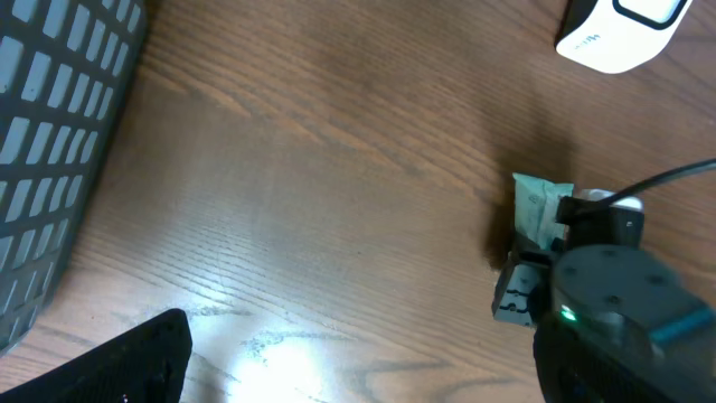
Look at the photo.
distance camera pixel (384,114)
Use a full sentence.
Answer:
From the viewpoint of this photo, pixel (384,114) is 0.372m away.
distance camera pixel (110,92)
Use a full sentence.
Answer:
From the viewpoint of this photo, pixel (110,92) is 0.293m away.
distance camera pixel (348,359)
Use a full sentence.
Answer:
From the viewpoint of this photo, pixel (348,359) is 0.384m away.
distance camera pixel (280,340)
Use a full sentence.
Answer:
From the viewpoint of this photo, pixel (280,340) is 0.370m away.
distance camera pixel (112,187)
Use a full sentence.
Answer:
From the viewpoint of this photo, pixel (112,187) is 0.331m away.
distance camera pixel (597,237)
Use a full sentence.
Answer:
From the viewpoint of this photo, pixel (597,237) is 0.273m away.
